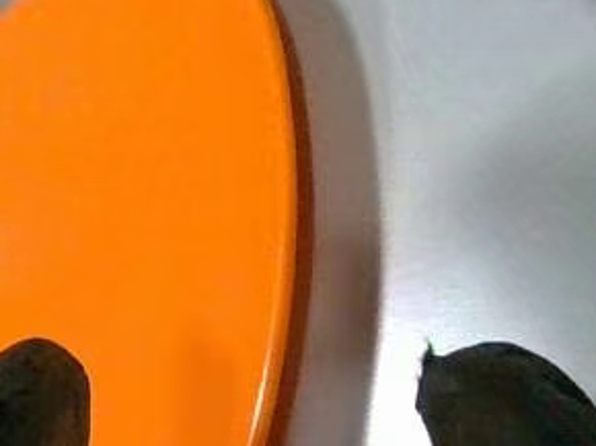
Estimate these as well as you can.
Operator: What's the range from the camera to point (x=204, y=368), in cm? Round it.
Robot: 14
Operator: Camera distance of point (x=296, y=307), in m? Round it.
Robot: 0.14
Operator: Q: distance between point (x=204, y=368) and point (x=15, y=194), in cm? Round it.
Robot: 10
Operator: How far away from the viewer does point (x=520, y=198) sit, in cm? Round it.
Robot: 12
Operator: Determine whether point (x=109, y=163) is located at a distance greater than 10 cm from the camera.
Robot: Yes
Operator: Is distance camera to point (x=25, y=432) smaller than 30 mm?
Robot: No
